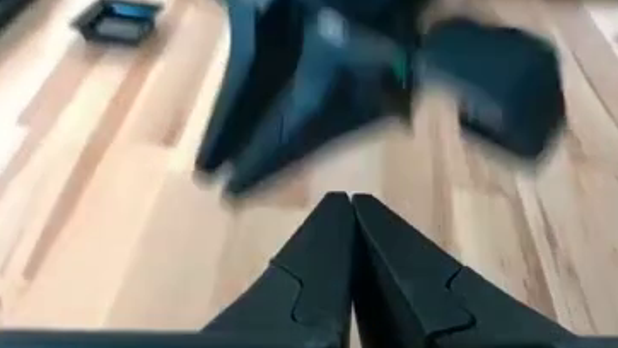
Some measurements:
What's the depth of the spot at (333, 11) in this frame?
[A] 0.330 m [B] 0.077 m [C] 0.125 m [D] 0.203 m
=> [D] 0.203 m
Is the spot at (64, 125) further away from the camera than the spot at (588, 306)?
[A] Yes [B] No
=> [A] Yes
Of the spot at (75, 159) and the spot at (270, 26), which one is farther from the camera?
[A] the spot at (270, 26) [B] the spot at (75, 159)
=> [B] the spot at (75, 159)
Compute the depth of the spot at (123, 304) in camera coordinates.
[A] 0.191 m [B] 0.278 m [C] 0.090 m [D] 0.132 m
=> [B] 0.278 m
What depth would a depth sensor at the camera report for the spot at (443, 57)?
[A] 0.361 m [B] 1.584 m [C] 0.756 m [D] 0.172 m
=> [D] 0.172 m
